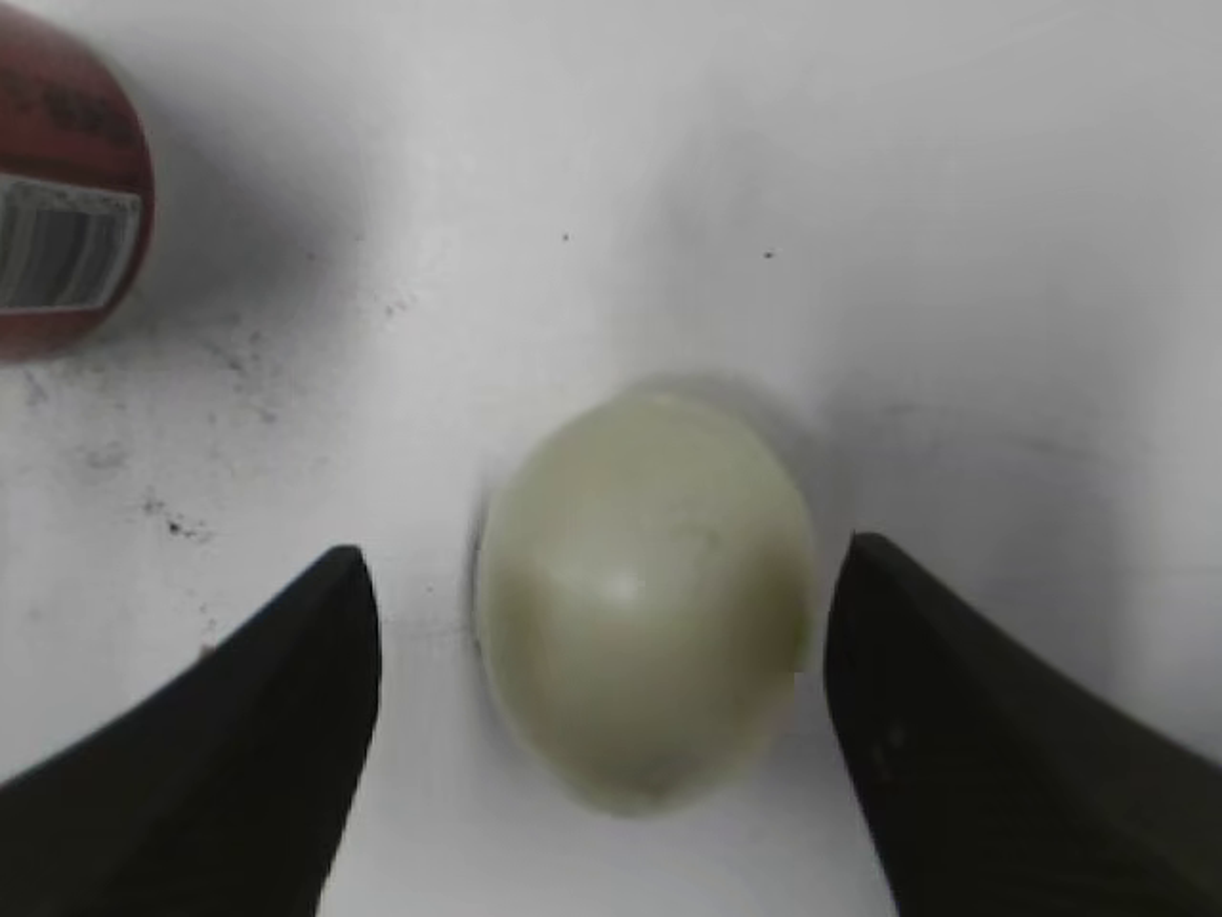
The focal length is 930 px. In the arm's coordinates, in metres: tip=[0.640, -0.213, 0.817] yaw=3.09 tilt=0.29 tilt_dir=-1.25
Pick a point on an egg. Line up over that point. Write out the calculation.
Egg: pixel (644, 593)
Going straight down, the gripper lands at: (606, 620)
Gap right in the picture ≈ 0.005 m
Gap up in the picture ≈ 0.005 m
Picture right, in the arm's axes = (cos(yaw), sin(yaw)) = (cos(3.09), sin(3.09)) = (-0.999, 0.052)
Picture up, in the arm's axes = (-sin(yaw), cos(yaw)) = (-0.052, -0.999)
Move = gap right × picture right + gap up × picture up = 0.005 × (-0.999, 0.052) + 0.005 × (-0.052, -0.999) = (-0.005, -0.005) m
New position = tip + move = (0.640, -0.213) + (-0.005, -0.005) = (0.635, -0.218) m
Length of the move = √((-0.005)² + (-0.005)²) = 0.007 m
Lined up before the move (within 0.02 m)? 0.007 < 0.02, so yes
